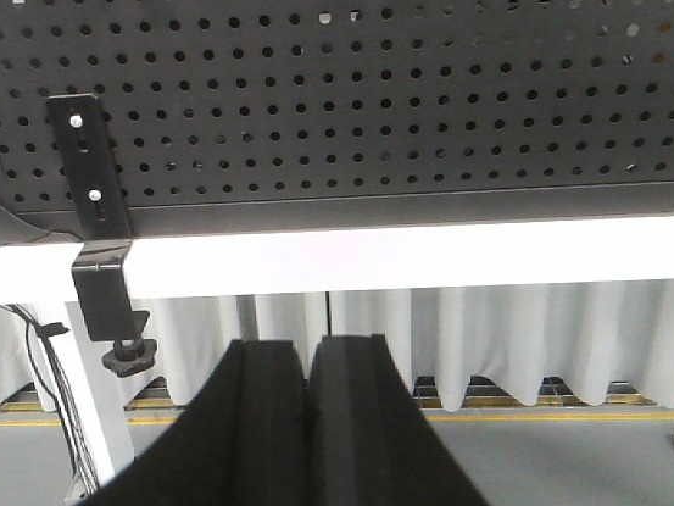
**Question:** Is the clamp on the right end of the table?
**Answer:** No, it's on the left.

**Question:** Not the pixel distance, the real one: how far is the black clamp bracket at (101, 266) from the pegboard at (356, 82)?
**Answer:** Somewhere around 18.4 cm.

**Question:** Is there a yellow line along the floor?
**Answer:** Yes, there is.

**Question:** What's the spatial distance between the white worktop at (417, 259) and the spot at (4, 137)?
**Answer:** Somewhere around 25.5 cm.

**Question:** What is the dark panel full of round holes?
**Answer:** A pegboard.

